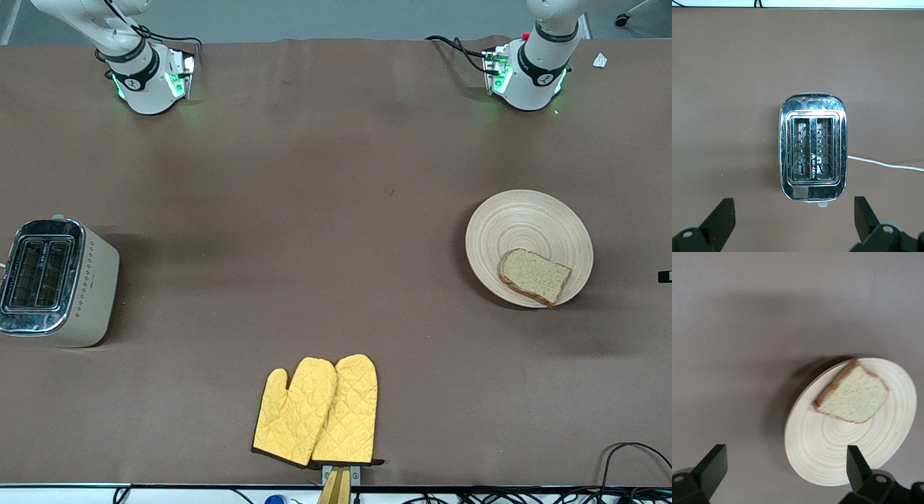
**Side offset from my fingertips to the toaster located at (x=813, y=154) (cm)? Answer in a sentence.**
That's 2.5 centimetres right.

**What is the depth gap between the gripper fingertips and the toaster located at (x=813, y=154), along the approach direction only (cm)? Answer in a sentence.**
That'd be 29.1 centimetres.

